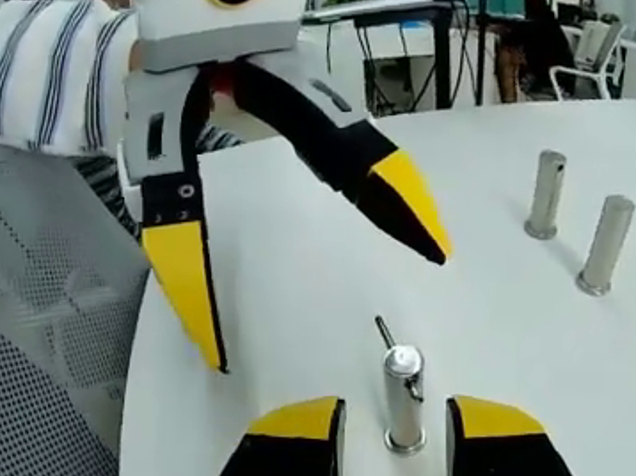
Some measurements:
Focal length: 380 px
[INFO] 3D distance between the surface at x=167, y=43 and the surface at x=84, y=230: 0.187 m
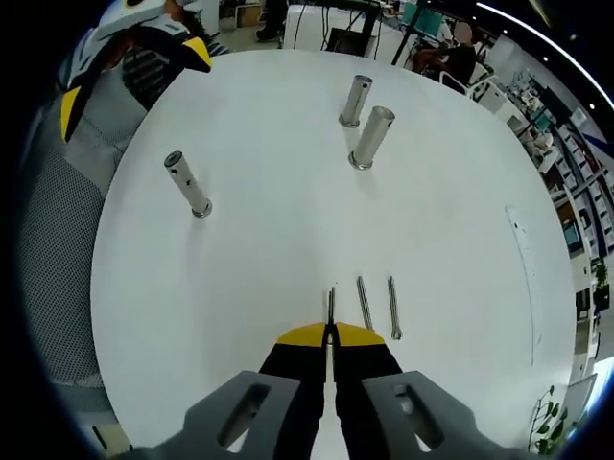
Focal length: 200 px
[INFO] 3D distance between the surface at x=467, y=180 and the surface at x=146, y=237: 0.385 m
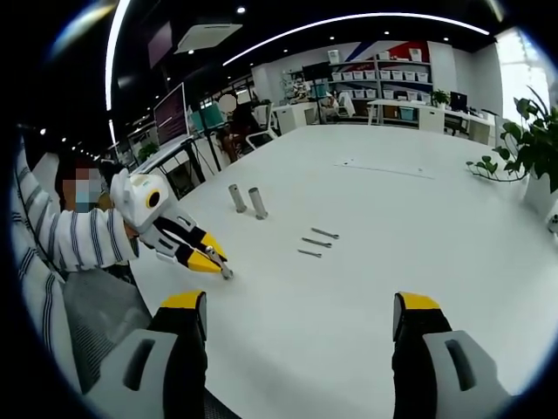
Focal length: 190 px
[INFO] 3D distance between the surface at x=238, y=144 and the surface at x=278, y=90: 4.175 m
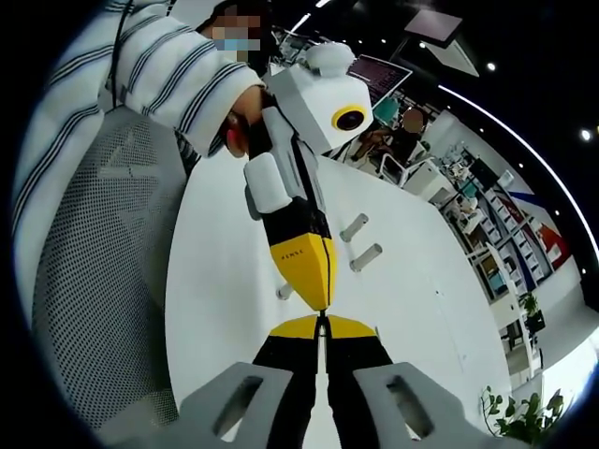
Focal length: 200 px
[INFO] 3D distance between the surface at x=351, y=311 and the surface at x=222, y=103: 0.308 m
